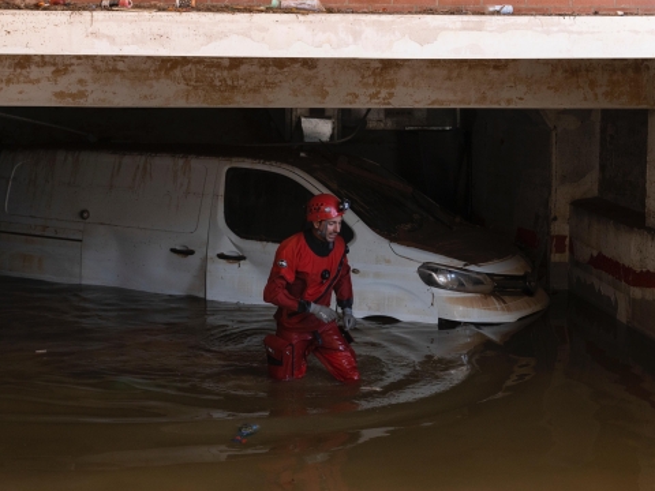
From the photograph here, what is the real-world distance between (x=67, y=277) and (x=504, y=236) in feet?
15.5

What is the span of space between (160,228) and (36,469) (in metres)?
4.56

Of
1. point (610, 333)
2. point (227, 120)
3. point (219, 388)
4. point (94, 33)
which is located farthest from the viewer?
point (227, 120)

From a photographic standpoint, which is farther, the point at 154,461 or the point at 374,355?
the point at 374,355

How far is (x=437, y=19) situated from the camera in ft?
21.7

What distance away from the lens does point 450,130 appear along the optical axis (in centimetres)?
1448

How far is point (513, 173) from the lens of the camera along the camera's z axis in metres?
12.9

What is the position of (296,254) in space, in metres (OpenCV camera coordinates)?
(-0.23, 0.07, 8.05)

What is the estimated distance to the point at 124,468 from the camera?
21.5 feet

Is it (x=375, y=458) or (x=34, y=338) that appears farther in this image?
(x=34, y=338)

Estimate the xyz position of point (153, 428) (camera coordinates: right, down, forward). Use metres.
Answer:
(-1.18, 1.25, 7.29)

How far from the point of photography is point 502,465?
6735mm

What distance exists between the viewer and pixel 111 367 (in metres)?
8.80

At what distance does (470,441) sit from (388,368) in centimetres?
166

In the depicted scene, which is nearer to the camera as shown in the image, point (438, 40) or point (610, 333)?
point (438, 40)

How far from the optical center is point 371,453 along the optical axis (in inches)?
271

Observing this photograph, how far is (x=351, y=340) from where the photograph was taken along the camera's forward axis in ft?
27.4

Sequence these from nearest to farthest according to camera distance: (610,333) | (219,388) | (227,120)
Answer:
(219,388) < (610,333) < (227,120)

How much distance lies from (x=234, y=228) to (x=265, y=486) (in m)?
4.47

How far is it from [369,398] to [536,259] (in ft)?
16.3

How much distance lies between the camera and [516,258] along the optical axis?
10.4m

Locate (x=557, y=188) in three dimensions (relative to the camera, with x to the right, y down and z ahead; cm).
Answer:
(251, -62, 1192)

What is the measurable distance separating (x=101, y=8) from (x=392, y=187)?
5076 mm
